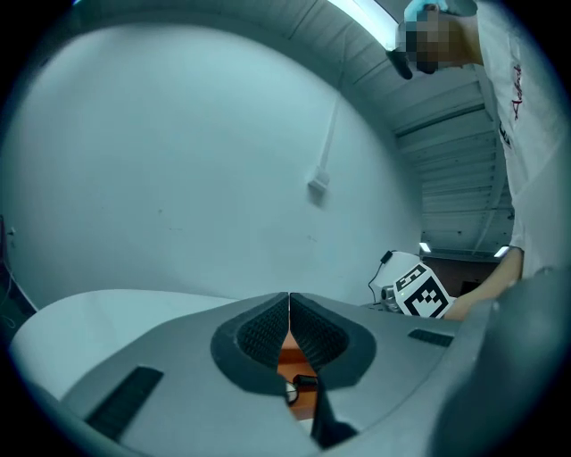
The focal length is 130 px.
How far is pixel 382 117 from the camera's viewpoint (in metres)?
1.052

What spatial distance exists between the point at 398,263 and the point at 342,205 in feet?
1.268

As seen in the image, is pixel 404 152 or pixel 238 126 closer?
pixel 238 126

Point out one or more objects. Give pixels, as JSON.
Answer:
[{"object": "box", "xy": [290, 361]}]

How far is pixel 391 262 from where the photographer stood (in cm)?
48.9

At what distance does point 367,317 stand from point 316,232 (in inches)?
21.64

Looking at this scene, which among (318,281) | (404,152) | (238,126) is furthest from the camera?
(404,152)

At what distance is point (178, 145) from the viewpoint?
0.351 metres

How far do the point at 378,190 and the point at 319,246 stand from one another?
26.93 inches

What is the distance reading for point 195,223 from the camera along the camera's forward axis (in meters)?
0.393

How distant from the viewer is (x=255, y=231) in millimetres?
483

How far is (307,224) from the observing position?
58.2 centimetres

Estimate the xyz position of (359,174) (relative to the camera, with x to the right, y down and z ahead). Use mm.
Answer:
(457, -332, 766)

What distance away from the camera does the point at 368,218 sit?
0.798 metres

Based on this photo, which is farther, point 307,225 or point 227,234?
point 307,225

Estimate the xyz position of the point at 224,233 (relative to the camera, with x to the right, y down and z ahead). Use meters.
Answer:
(-0.216, 0.023, 0.434)

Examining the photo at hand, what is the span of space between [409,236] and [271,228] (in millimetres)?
1610

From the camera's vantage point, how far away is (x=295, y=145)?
556 millimetres
